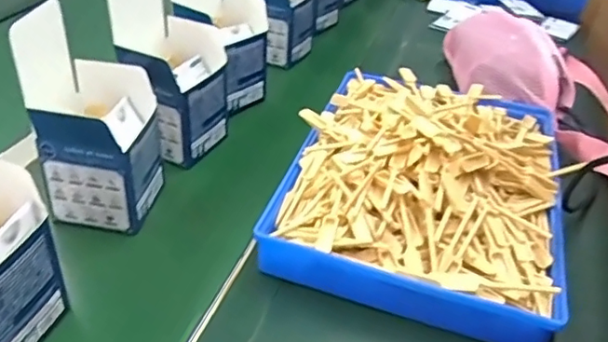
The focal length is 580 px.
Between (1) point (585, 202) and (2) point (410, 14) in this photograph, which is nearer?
(1) point (585, 202)

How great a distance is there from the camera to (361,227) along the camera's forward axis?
464mm

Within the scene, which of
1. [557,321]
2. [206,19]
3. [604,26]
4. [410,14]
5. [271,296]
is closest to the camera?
[557,321]

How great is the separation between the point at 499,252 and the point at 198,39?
1.156 feet

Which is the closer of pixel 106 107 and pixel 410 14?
pixel 106 107

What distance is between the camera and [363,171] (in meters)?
0.500

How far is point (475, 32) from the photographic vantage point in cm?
77.4

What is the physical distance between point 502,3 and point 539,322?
71.0 centimetres

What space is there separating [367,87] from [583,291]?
300mm

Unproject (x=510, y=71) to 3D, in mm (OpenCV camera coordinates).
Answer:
(237, -115, 675)

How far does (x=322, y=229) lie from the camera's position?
467 millimetres

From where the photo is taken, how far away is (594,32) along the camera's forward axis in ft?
3.027

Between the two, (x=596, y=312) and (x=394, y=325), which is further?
(x=596, y=312)

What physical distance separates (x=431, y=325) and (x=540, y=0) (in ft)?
2.412

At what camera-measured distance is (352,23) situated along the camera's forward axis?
1.019 m

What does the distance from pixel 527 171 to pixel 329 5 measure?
49.8 cm

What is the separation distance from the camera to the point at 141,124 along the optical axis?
1.726 feet

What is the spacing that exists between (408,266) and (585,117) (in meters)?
0.732

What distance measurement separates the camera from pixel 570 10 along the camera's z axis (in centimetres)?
101.7

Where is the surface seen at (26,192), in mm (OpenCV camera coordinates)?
(-188, 15, 379)

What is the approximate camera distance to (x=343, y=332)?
0.437 meters

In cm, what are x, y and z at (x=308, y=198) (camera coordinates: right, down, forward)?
(0.4, 2.4, 50.6)

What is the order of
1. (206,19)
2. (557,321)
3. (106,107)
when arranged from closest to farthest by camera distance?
1. (557,321)
2. (106,107)
3. (206,19)
